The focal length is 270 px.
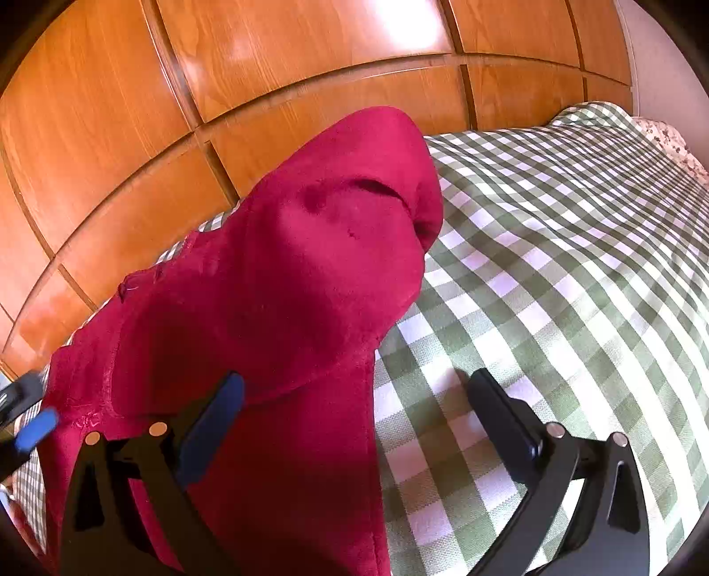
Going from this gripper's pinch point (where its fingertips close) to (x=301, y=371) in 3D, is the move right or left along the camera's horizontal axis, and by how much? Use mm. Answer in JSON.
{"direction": "left", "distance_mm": 25}

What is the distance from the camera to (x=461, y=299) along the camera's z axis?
0.448 ft

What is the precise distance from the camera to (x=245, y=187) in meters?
0.337

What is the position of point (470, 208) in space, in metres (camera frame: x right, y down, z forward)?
(0.087, -0.065, 0.182)

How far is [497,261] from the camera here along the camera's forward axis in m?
0.145

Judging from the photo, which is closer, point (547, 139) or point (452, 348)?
point (452, 348)

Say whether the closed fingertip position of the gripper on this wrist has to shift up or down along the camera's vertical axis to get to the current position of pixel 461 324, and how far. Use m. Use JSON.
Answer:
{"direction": "up", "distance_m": 0.022}

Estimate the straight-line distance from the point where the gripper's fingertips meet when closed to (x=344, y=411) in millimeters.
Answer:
26

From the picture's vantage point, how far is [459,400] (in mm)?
101

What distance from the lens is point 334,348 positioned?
11.6 cm

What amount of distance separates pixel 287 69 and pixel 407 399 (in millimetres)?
375

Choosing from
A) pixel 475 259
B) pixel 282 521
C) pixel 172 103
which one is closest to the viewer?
pixel 282 521

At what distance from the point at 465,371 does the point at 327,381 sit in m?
0.061

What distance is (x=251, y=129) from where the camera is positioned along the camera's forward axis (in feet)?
0.944

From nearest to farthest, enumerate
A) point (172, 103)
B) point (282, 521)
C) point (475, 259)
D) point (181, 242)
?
point (282, 521), point (475, 259), point (172, 103), point (181, 242)

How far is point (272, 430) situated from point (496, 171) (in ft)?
0.913

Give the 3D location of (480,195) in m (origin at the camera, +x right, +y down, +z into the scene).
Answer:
(0.099, -0.079, 0.186)

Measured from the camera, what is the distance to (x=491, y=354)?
11.0 cm

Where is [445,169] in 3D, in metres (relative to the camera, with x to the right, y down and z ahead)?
(0.084, -0.117, 0.221)

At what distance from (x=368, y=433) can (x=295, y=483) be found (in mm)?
38

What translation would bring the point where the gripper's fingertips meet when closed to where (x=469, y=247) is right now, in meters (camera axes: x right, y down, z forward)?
(0.072, -0.067, 0.032)

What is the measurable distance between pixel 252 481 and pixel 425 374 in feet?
0.301

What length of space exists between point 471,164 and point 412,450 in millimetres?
247

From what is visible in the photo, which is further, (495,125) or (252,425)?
(495,125)

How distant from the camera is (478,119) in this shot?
0.344 m

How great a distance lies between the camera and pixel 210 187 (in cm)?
32.1

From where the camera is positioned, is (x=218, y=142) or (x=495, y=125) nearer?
(x=218, y=142)
